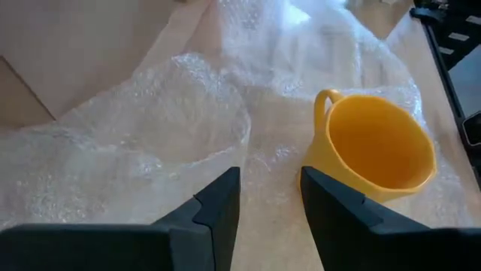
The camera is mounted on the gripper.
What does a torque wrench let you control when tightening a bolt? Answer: It lets you control how much turning force is applied to the bolt.
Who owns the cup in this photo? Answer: The photo doesn't show who owns it, so I can't tell.
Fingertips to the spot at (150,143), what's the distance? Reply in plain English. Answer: From the fingertips, the distance to the spot at (150,143) comes to 0.193 m.
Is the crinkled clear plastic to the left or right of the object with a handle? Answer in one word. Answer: Left
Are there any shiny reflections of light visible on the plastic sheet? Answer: Yes, there are bright glints where light reflects off the plastic.
